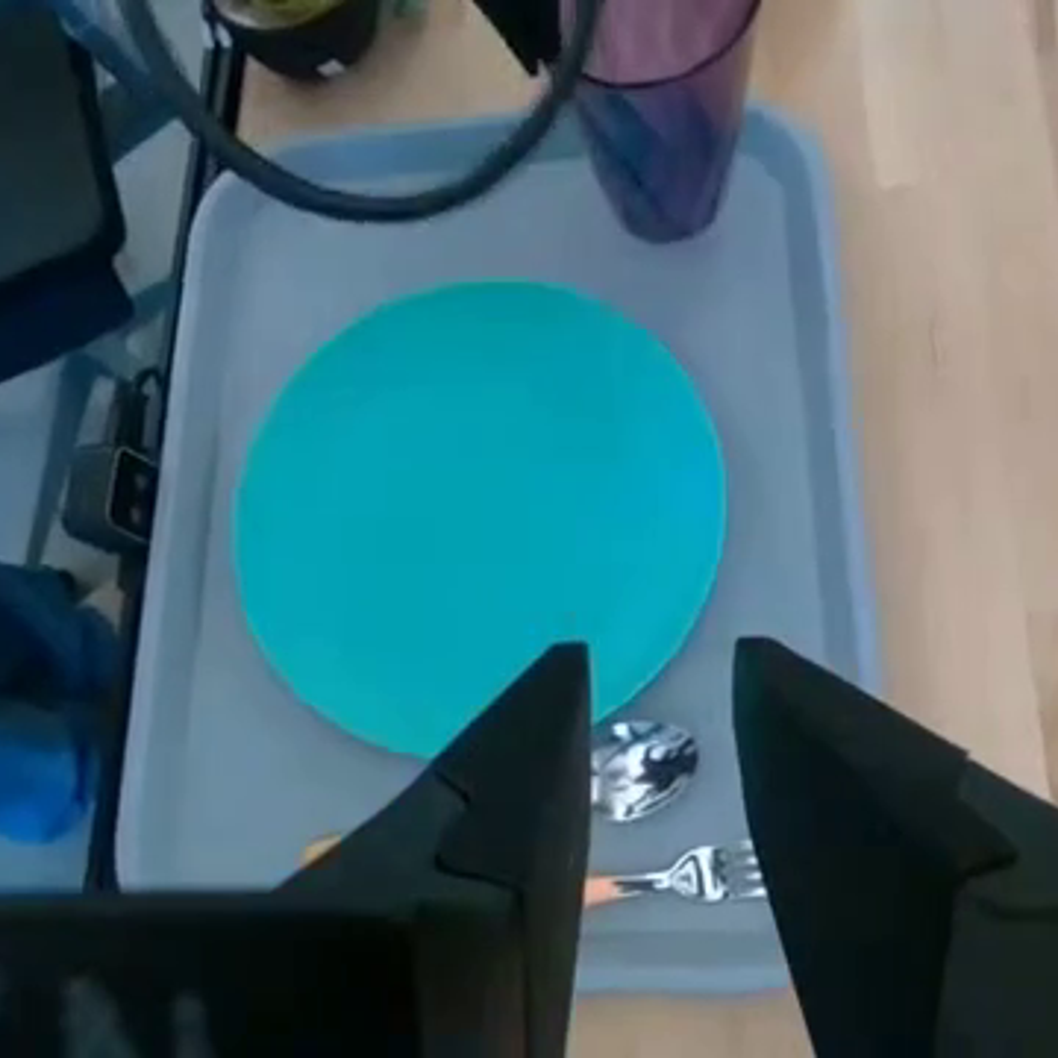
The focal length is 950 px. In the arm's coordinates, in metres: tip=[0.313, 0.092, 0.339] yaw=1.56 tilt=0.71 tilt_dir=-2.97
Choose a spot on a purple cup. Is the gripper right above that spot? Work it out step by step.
Purple cup: at (656, 101)
Going straight down, the gripper lands at: (713, 819)
Gap right in the image: about -0.008 m
Gap up in the image: about 0.267 m
Image right, in the arm's axes = (cos(yaw), sin(yaw)) = (cos(1.56), sin(1.56)) = (0.011, 1.000)
Image up, in the arm's axes = (-sin(yaw), cos(yaw)) = (-1.000, 0.011)
Move = gap right * image right + gap up * image up = -0.008 * (0.011, 1.000) + 0.267 * (-1.000, 0.011) = (-0.267, -0.005) m
New position = tip + move = (0.313, 0.092) + (-0.267, -0.005) = (0.046, 0.087) m
Length of the move = sqrt((-0.267)^2 + (-0.005)^2) = 0.267 m
Lined up (within 0.02 m)? 0.267 >= 0.02, so no
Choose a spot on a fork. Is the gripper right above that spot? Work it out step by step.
Fork: at (709, 877)
Going straight down, the gripper lands at: (713, 819)
Gap right in the image: about -0.003 m
Gap up in the image: about -0.026 m
Image right, in the arm's axes = (cos(yaw), sin(yaw)) = (cos(1.56), sin(1.56)) = (0.011, 1.000)
Image up, in the arm's axes = (-sin(yaw), cos(yaw)) = (-1.000, 0.011)
Move = gap right * image right + gap up * image up = -0.003 * (0.011, 1.000) + (-0.026) * (-1.000, 0.011) = (0.026, -0.003) m
New position = tip + move = (0.313, 0.092) + (0.026, -0.003) = (0.339, 0.089) m
Length of the move = sqrt(0.026^2 + (-0.003)^2) = 0.026 m
Lined up (within 0.02 m)? 0.026 >= 0.02, so no
